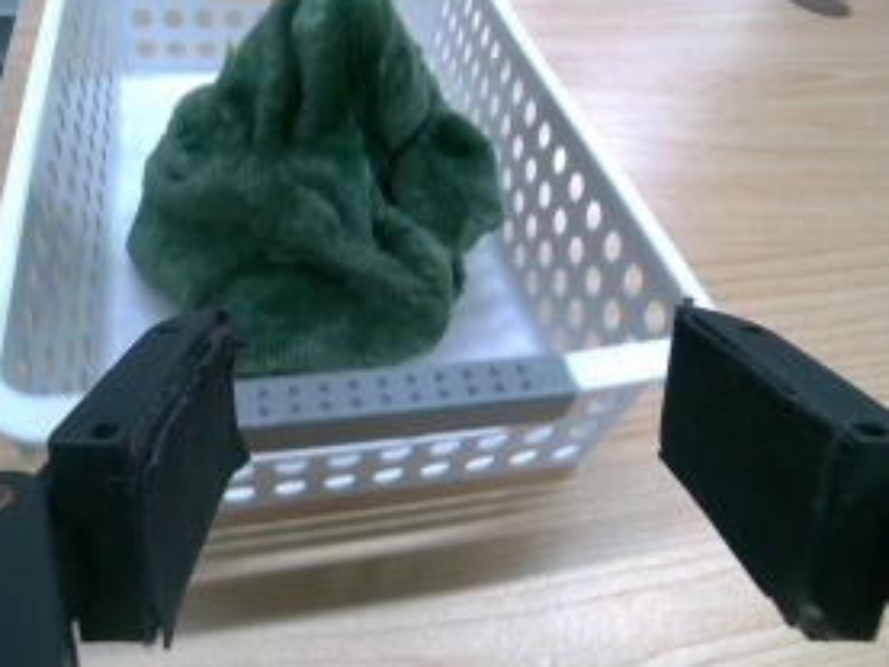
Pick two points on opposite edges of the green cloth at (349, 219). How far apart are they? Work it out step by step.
Physical size: about 10.3 cm
Endpoints: (212, 82), (448, 318)
Apparent size = sqrt((448 - 212)^2 + (318 - 82)^2) = 334 px
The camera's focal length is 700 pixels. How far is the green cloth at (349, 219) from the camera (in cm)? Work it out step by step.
Depth = focal length * physical size / apparent size = 700 * 10.3 / 334 = 21.6 cm
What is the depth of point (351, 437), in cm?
15.1
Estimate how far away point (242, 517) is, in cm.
20.4
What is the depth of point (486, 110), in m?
0.290
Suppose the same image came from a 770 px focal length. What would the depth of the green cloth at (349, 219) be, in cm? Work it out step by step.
Depth = focal length * physical size / apparent size = 770 * 10.3 / 334 = 23.7 cm
